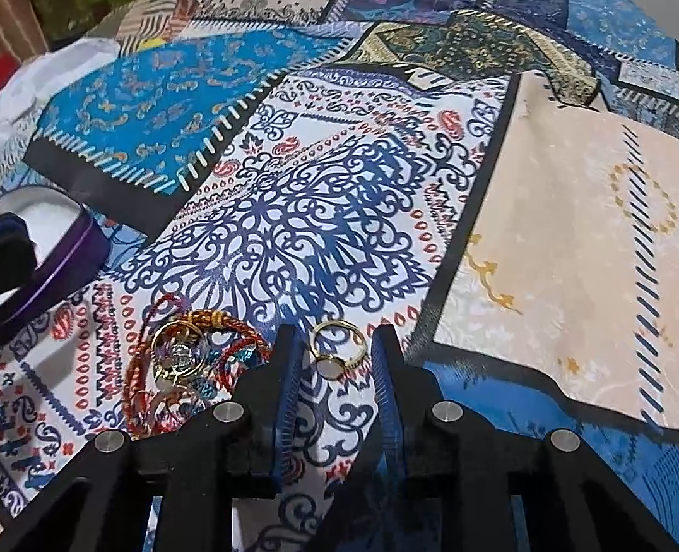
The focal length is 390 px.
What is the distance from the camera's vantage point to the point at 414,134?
16.6cm

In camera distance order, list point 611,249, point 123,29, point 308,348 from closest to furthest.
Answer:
1. point 308,348
2. point 611,249
3. point 123,29

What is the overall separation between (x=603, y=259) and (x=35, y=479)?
0.257m

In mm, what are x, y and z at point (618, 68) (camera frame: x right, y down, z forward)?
(351, -246, 341)

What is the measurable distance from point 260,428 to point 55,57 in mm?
1042

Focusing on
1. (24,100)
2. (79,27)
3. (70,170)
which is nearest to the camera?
(70,170)

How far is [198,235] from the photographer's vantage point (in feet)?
0.490

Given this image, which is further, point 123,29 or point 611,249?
point 123,29

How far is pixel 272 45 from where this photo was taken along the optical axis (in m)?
0.336

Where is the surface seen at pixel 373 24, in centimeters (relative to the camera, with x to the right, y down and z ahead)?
(3.8, -26.5, 35.2)

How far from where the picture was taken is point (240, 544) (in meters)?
0.088

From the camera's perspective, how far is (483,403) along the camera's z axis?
110mm

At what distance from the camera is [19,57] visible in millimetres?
1078

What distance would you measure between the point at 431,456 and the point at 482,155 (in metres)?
0.144

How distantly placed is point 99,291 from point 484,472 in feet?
0.498

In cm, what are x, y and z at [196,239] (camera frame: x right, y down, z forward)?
(-5.7, -1.4, 14.9)

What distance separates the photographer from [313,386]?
0.119 metres

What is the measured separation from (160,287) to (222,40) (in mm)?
307

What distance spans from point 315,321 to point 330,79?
0.195m

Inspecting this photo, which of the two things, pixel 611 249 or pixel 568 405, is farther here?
pixel 611 249

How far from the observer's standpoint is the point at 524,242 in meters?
0.154

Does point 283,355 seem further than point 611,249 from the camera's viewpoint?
No

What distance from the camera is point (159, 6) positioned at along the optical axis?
0.780 meters
